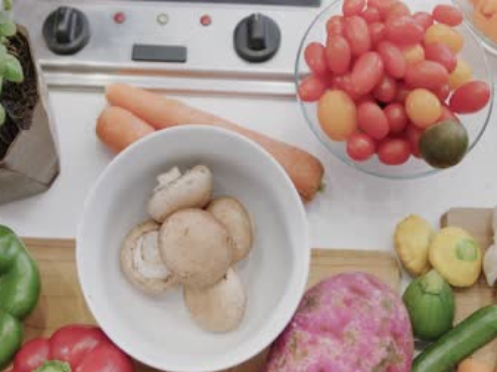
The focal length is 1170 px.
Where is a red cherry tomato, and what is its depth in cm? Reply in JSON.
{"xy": [469, 98], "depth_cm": 77.0}
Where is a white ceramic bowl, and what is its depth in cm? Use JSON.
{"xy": [168, 312], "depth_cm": 76.5}
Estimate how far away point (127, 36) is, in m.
0.84
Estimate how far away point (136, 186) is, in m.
0.76
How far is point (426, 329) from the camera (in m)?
0.76
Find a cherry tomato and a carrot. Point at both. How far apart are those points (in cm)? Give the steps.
Cherry tomato: pixel (336, 114), depth ≈ 76.5 cm
Carrot: pixel (186, 114), depth ≈ 82.1 cm
Offset across the image ≈ 10.0 cm
Depth offset = 82.1 - 76.5 = 5.6 cm
Straight-line distance = sqrt(offset across the image^2 + depth offset^2) = sqrt(10.0^2 + 5.6^2) = 11.5 cm
